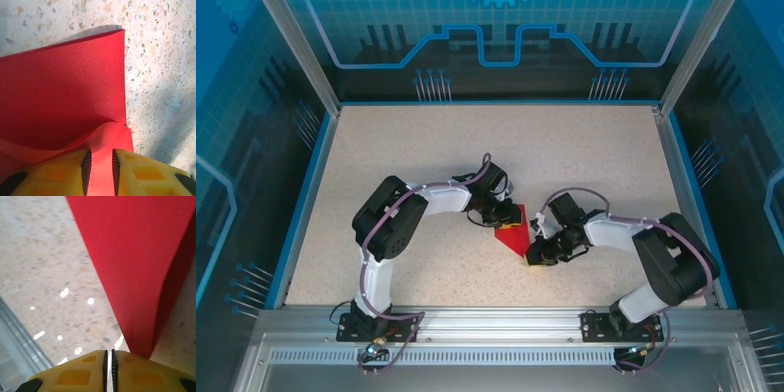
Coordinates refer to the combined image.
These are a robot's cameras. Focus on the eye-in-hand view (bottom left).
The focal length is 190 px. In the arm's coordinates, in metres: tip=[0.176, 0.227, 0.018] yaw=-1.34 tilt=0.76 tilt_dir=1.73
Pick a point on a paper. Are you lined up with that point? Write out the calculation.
Paper: pixel (144, 244)
Where the gripper would land if lowered vertically: (127, 344)
Offset right in the image ≈ 0.011 m
Offset up in the image ≈ 0.056 m
Image right, in the arm's axes = (cos(yaw), sin(yaw)) = (cos(-1.34), sin(-1.34)) = (0.229, -0.973)
Image up, in the arm's axes = (-sin(yaw), cos(yaw)) = (0.973, 0.229)
Move = offset right × image right + offset up × image up = 0.011 × (0.229, -0.973) + 0.056 × (0.973, 0.229) = (0.057, 0.002) m
Goal = tip + move = (0.176, 0.227) + (0.057, 0.002) = (0.233, 0.229) m
Distance to move = √(0.057² + 0.002²) = 0.057 m
Lined up (within 0.02 m)? 0.057 ≥ 0.02, so no
